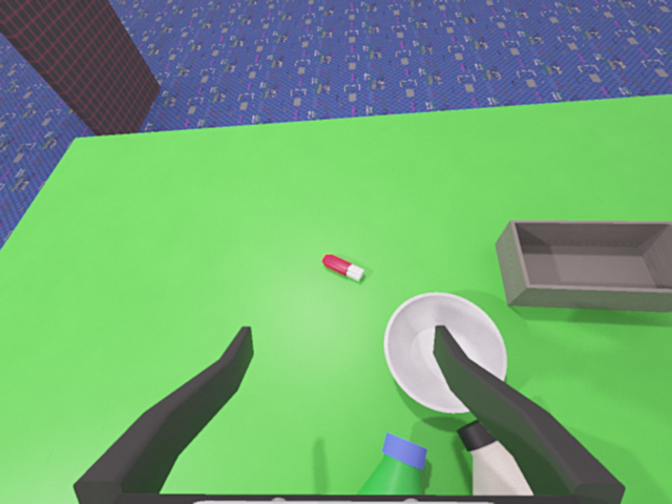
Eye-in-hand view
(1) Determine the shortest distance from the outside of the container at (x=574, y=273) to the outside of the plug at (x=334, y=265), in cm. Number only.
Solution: 14
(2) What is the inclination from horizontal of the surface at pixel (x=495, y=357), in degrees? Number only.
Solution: 58
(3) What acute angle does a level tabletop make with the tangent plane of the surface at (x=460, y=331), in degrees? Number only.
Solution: 44
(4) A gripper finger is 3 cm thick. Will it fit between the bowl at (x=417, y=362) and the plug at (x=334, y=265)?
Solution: yes
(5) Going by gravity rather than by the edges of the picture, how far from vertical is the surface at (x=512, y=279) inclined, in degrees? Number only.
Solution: 0
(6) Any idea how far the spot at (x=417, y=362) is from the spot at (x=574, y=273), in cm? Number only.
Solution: 18
